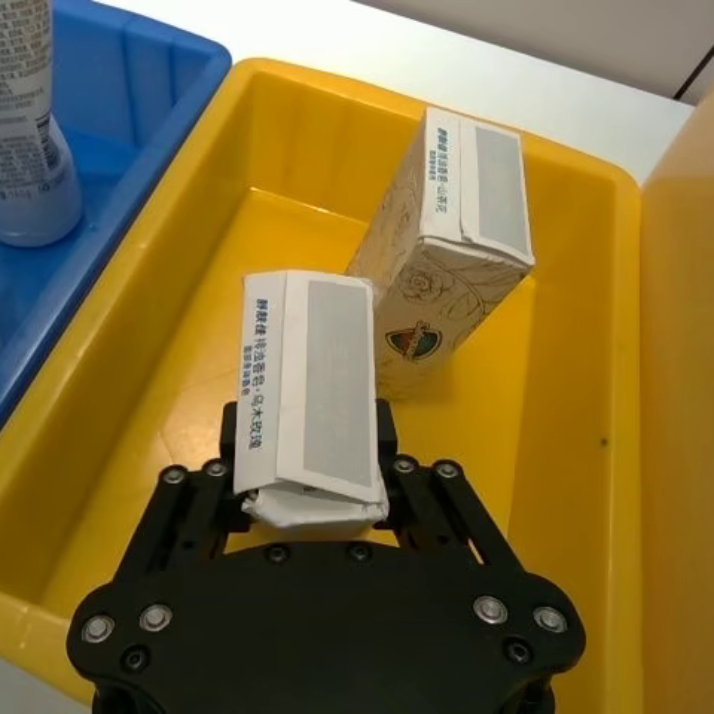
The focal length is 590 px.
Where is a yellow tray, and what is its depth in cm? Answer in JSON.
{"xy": [274, 185], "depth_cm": 29.3}
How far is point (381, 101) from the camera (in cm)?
24.1
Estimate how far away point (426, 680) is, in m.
0.094
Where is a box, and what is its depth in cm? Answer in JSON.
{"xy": [444, 253], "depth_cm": 15.1}
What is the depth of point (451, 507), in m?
0.140
